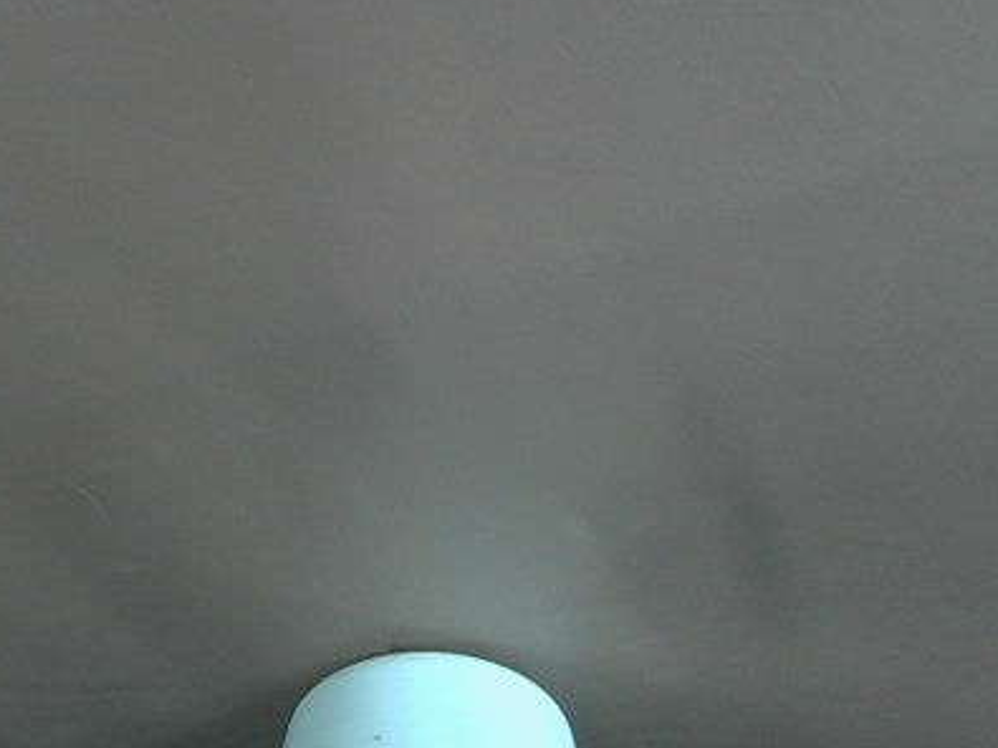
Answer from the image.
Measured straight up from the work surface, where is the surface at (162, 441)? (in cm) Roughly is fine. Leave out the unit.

0

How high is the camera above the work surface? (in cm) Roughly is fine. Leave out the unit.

14

